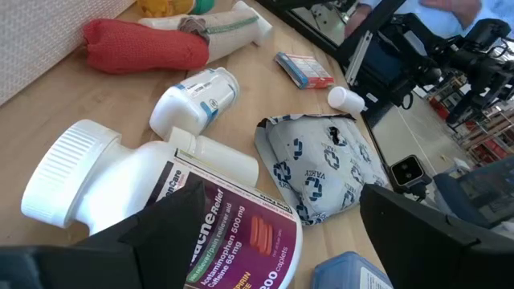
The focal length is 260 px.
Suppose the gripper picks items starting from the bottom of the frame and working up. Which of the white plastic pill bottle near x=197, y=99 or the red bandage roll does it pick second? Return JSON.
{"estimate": "the red bandage roll"}

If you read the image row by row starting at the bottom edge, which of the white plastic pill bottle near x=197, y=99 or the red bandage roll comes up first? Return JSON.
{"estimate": "the white plastic pill bottle"}

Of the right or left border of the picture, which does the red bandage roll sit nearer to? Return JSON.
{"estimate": "left"}

